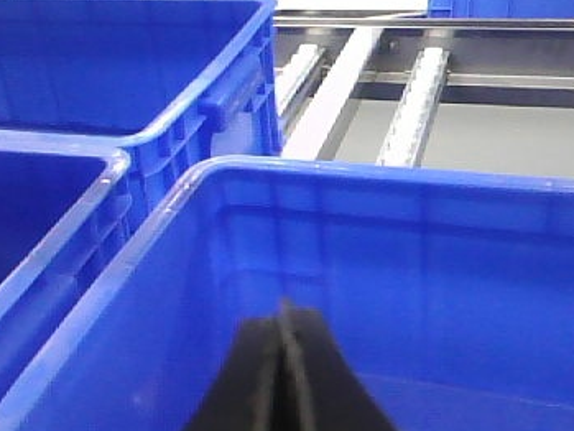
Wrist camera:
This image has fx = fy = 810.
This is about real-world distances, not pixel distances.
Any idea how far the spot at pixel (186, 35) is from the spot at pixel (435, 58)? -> About 38.9 cm.
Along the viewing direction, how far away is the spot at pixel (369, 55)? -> About 105.4 cm.
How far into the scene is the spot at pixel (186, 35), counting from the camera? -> About 83.0 cm.
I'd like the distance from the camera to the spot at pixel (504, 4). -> About 144.1 cm.
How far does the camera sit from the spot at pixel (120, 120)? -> About 90.7 cm.
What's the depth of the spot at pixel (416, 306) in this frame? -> About 51.9 cm.
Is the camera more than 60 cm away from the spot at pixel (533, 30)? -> Yep.
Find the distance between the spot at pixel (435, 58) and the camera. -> About 107.4 cm.
